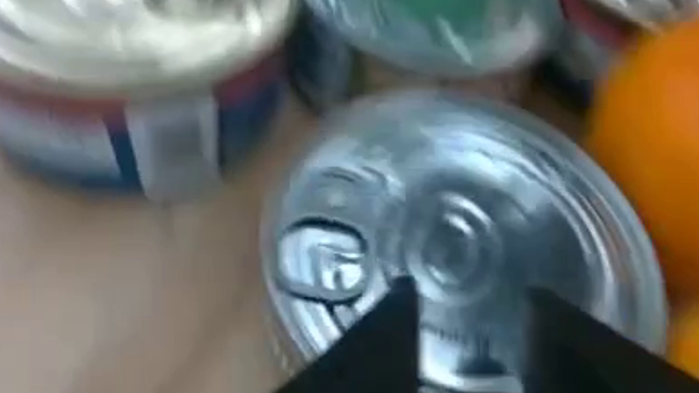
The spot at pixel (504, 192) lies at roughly 13.0 centimetres from the camera.
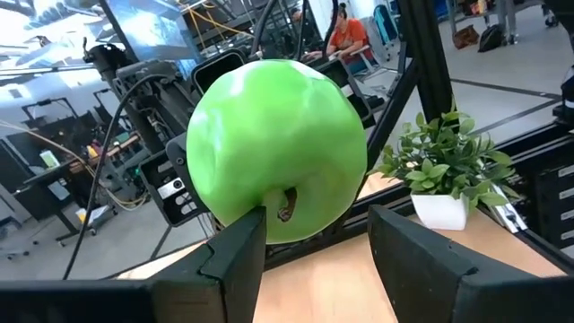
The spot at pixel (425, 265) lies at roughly 6.8 centimetres from the camera.
